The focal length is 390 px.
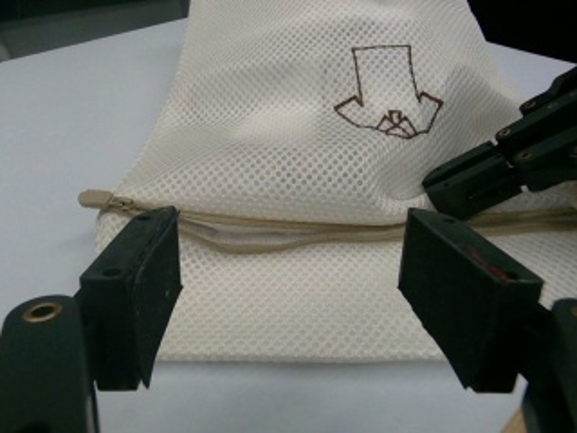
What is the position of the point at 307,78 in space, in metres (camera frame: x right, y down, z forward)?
(0.010, -0.078, 0.224)

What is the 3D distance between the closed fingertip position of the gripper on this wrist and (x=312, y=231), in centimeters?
9.0

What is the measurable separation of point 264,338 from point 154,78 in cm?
29.0

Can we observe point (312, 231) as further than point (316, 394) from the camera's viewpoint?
Yes

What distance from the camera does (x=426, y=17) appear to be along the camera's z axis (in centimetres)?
24.6

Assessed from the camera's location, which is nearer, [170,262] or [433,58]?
[170,262]

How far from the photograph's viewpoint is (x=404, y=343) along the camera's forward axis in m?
0.172

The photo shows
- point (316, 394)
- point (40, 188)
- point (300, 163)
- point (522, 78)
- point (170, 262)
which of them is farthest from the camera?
point (522, 78)

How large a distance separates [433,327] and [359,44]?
0.611ft

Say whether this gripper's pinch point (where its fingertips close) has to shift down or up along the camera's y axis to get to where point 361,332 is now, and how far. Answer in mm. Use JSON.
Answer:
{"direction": "down", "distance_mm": 43}

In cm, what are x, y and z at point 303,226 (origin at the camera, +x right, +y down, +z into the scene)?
(0.7, 0.5, 20.1)

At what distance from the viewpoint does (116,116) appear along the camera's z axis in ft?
1.002

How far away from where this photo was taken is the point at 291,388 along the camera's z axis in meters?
0.158

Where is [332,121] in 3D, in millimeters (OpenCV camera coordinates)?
(23, -51, 215)

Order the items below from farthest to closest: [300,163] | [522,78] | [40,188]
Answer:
[522,78], [40,188], [300,163]

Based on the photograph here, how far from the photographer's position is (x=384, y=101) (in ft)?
0.723

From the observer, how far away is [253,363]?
0.165 m

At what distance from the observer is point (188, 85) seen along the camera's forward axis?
0.803ft

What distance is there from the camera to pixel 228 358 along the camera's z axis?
0.535 ft

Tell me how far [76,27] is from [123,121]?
1398 mm

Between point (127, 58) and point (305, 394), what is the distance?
376mm

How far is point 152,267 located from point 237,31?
22.1cm

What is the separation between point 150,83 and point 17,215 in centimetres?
18.4

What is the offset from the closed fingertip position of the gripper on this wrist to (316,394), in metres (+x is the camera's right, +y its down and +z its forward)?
(0.011, 0.063, 0.043)

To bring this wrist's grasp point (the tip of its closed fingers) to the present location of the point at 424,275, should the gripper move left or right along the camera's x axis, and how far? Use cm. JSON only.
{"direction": "right", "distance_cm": 3.2}

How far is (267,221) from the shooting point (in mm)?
196

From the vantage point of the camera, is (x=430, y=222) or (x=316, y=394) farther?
(x=316, y=394)
